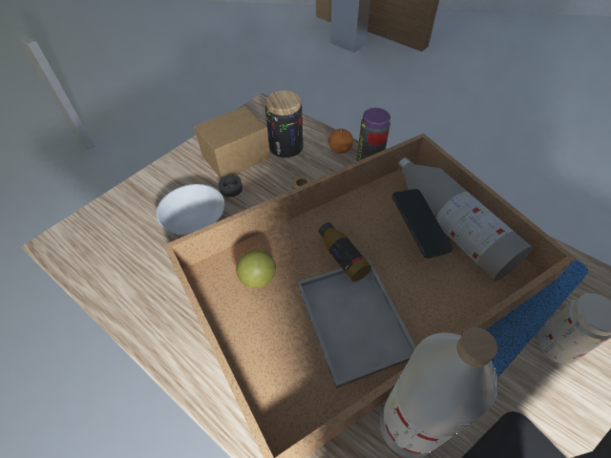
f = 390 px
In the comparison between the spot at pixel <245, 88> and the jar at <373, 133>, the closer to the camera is the jar at <373, 133>.
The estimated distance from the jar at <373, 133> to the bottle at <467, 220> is 268 mm.
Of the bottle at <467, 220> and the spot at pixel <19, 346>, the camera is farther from the spot at pixel <19, 346>.
